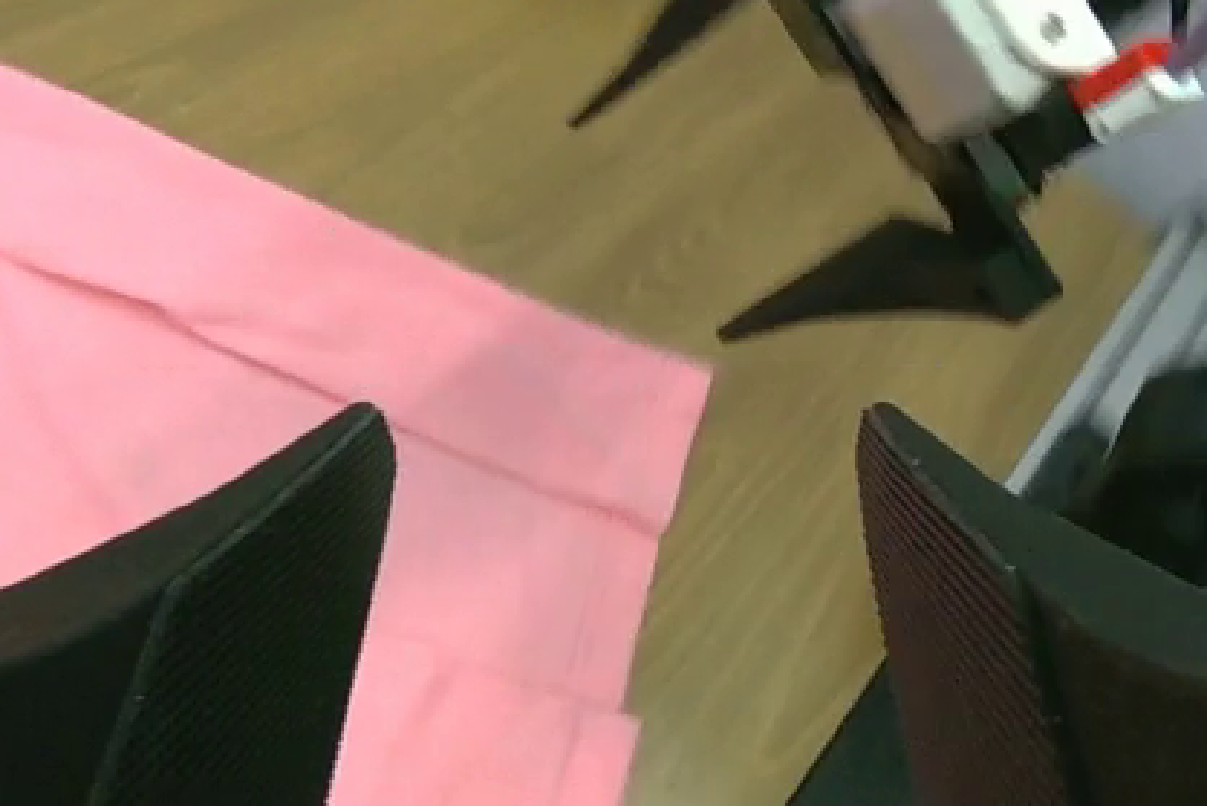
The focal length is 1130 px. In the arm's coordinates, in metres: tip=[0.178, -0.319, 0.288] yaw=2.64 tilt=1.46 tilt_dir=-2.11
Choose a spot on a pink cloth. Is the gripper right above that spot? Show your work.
Pink cloth: at (27, 319)
Where the gripper would land: (362, 767)
Offset right in the image ~ -0.138 m
Offset up in the image ~ 0.141 m
Image right, in the arm's axes = (cos(yaw), sin(yaw)) = (cos(2.64), sin(2.64)) = (-0.877, 0.481)
Image up, in the arm's axes = (-sin(yaw), cos(yaw)) = (-0.481, -0.877)
Move = offset right * image right + offset up * image up = -0.138 * (-0.877, 0.481) + 0.141 * (-0.481, -0.877) = (0.053, -0.190) m
New position = tip + move = (0.178, -0.319) + (0.053, -0.190) = (0.231, -0.509) m
Distance to move = sqrt(0.053**2 + (-0.190)**2) = 0.197 m
Lined up (within 0.02 m)? 0.197 >= 0.02, so no
